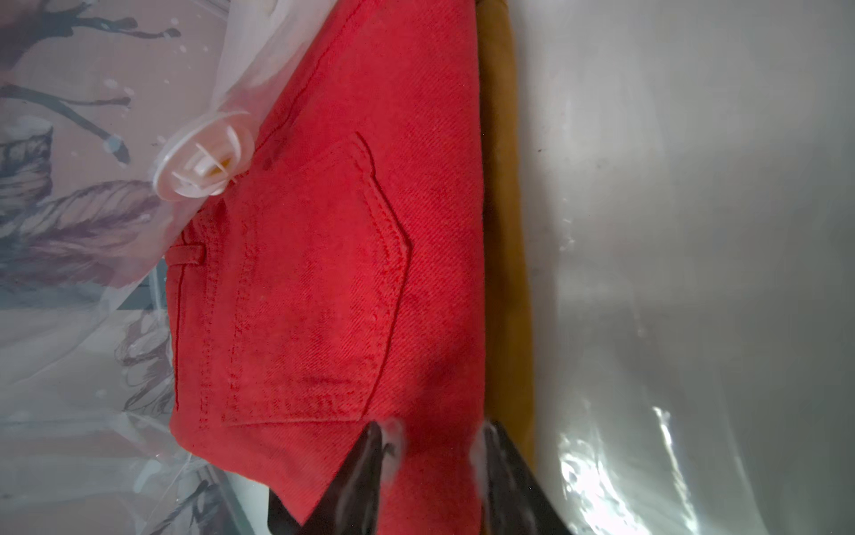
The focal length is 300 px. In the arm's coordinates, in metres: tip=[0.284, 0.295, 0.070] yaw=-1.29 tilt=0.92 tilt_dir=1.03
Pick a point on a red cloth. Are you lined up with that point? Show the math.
Red cloth: at (325, 281)
Spot straight below the gripper: (445, 428)
Gap right in the picture ~ -0.065 m
Gap up in the picture ~ 0.049 m
Picture right, in the arm's axes = (cos(yaw), sin(yaw)) = (cos(-1.29), sin(-1.29)) = (0.277, -0.961)
Picture up, in the arm's axes = (-sin(yaw), cos(yaw)) = (0.961, 0.277)
Move = gap right * picture right + gap up * picture up = -0.065 * (0.277, -0.961) + 0.049 * (0.961, 0.277) = (0.029, 0.076) m
New position = tip + move = (0.284, 0.295) + (0.029, 0.076) = (0.313, 0.371) m
Distance to move = sqrt(0.029**2 + 0.076**2) = 0.081 m
Lined up (within 0.02 m)? 0.081 >= 0.02, so no
